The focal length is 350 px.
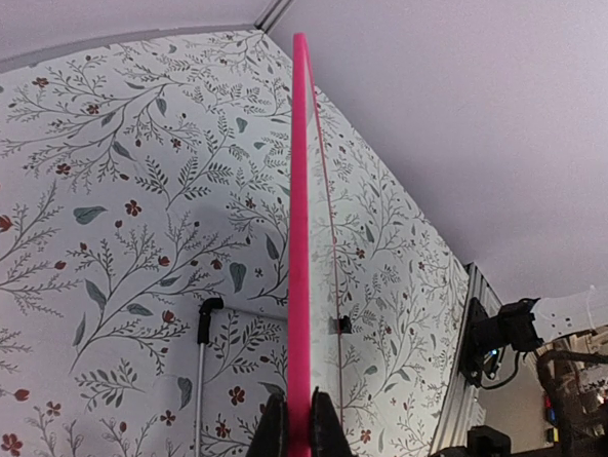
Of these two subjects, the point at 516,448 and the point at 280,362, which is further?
the point at 516,448

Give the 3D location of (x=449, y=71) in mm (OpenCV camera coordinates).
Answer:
(282, -303, 591)

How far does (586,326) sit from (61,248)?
2.158 feet

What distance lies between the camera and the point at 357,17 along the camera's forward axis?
2.028 ft

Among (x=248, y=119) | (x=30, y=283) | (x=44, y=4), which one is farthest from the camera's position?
(x=248, y=119)

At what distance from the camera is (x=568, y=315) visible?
419mm

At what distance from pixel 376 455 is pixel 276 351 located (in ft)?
0.59

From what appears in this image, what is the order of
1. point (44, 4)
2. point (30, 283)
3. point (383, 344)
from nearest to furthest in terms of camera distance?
1. point (30, 283)
2. point (44, 4)
3. point (383, 344)

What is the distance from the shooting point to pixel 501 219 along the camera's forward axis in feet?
2.23

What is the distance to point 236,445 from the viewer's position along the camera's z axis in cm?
26.2

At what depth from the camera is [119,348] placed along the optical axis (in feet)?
0.80

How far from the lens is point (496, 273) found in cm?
74.5

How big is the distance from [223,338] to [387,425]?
235 millimetres

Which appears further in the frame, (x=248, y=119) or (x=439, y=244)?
(x=439, y=244)

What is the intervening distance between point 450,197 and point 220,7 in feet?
1.98

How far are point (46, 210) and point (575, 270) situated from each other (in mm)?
944

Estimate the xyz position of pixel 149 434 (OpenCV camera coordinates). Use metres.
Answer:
(-0.121, 0.162, 0.223)

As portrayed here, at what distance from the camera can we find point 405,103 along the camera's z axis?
66.5 centimetres

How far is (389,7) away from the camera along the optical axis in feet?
1.90

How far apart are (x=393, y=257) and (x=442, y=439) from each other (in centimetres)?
29.6

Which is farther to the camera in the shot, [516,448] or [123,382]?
[516,448]

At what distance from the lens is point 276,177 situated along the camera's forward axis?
1.513ft

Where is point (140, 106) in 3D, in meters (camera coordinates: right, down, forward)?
(-0.195, -0.147, 0.371)
